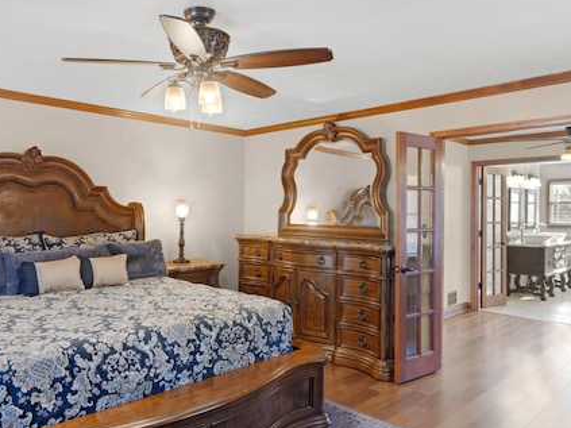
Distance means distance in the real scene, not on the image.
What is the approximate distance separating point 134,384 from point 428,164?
127 inches

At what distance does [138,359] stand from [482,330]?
15.7 feet

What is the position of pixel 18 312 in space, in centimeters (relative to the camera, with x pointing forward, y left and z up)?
(251, 157, -58)

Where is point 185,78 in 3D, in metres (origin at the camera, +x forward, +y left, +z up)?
(2.58, 0.58, 0.78)

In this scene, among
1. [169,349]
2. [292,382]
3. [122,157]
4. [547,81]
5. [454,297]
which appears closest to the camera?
[169,349]

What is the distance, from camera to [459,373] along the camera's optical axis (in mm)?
4253

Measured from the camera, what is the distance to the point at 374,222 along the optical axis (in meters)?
4.58

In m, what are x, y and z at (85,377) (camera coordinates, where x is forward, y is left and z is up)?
(1.94, 0.89, -0.73)

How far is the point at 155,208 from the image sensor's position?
4870 mm

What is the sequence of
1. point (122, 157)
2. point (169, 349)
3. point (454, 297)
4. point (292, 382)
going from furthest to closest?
point (454, 297) → point (122, 157) → point (292, 382) → point (169, 349)

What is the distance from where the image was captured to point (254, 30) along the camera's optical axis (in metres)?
2.60

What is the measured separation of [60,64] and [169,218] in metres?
2.23

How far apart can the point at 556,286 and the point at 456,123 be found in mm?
6222

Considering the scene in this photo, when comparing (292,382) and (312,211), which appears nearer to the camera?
(292,382)

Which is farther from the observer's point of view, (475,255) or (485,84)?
(475,255)

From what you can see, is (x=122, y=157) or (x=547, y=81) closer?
(x=547, y=81)

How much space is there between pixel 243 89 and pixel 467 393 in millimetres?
2903

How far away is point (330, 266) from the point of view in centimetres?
446

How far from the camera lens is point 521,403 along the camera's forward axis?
3614 mm

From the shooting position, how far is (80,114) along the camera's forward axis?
424cm

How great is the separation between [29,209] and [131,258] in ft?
3.30

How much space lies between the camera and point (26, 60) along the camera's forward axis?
9.80 feet

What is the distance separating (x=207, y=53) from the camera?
7.52ft
